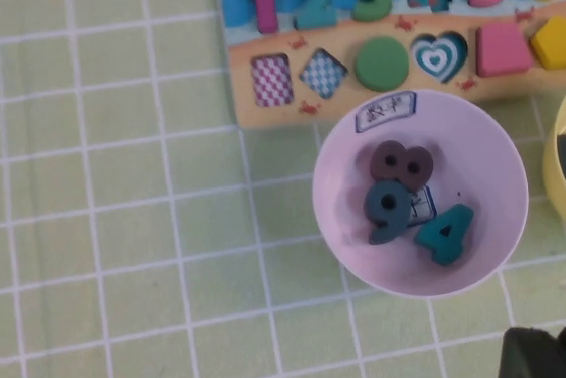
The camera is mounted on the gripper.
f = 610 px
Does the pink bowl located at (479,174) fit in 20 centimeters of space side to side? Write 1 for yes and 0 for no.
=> 1
